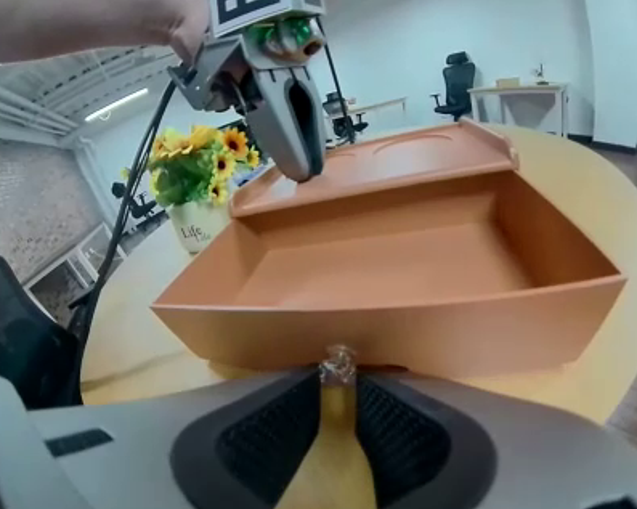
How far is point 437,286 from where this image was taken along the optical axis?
157mm

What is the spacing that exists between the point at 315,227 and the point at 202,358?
0.151m

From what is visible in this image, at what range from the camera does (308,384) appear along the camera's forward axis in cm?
9.8

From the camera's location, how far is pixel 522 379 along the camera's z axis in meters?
0.104

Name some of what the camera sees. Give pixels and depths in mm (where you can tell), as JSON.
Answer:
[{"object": "small knob", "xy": [336, 368]}, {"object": "small pot", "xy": [194, 227], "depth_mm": 321}]

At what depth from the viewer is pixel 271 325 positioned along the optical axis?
124mm

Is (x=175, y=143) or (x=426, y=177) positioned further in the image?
(x=175, y=143)

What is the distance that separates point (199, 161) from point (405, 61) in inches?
185.97

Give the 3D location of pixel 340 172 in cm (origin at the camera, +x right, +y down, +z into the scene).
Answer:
(2.0, -7.4, 21.1)

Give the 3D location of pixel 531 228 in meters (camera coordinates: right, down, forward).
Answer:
(0.138, -0.016, 0.124)

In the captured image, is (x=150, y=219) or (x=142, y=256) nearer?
(x=142, y=256)

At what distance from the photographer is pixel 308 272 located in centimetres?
21.7

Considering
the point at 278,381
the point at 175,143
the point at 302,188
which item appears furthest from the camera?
the point at 175,143

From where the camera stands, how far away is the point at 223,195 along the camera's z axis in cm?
28.6

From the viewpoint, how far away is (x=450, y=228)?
198 mm

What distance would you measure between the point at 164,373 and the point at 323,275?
0.533 ft

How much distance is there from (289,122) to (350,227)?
4.18 inches

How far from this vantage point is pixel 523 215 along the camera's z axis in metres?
0.132
